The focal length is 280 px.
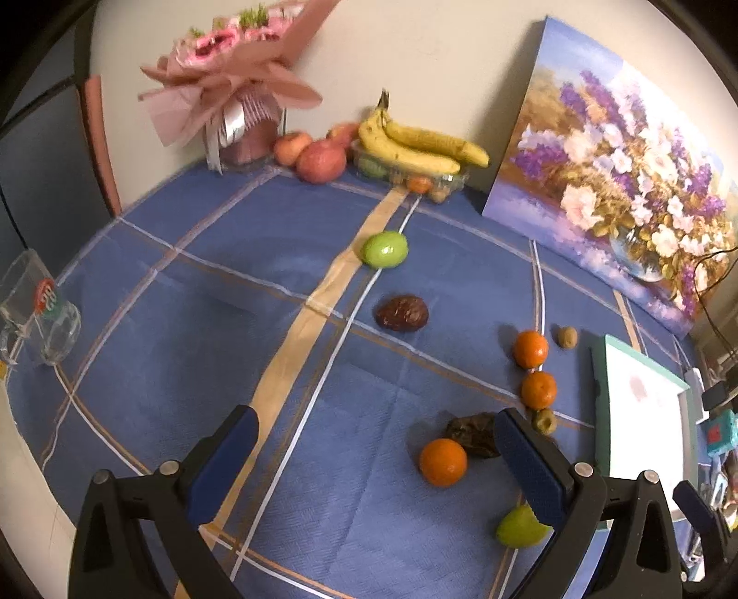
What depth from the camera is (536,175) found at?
13.34 inches

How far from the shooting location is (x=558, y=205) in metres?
0.352

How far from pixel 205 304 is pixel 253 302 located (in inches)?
1.99

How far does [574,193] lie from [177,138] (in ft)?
2.021

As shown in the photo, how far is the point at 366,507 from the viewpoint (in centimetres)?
16.8

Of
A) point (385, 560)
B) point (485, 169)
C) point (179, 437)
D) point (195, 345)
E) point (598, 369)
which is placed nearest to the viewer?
point (385, 560)

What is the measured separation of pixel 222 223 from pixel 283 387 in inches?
9.41

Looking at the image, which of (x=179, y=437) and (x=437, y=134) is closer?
(x=179, y=437)

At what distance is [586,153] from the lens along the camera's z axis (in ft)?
0.919

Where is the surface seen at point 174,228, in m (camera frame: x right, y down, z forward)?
(-0.265, -0.127, 0.295)

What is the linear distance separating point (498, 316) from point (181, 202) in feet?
1.536

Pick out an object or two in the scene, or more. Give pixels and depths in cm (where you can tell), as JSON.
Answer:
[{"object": "blue checked cloth", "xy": [193, 294], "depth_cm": 24.3}, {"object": "flower painting", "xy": [614, 184]}, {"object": "pink wrapped bouquet", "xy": [230, 91]}, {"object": "dark wrinkled fruit", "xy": [401, 312], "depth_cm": 24.2}, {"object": "small olive-coloured fruit", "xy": [544, 420], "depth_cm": 21.0}, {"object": "clear glass mug", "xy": [42, 318]}]

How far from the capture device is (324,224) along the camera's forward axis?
33.1 cm

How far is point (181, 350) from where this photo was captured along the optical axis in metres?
0.208

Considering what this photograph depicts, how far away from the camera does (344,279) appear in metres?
0.280

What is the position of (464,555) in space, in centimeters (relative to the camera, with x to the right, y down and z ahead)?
(6.8, 17.3, 15.0)

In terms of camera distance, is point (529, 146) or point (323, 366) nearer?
point (323, 366)

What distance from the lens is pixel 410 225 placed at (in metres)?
0.354
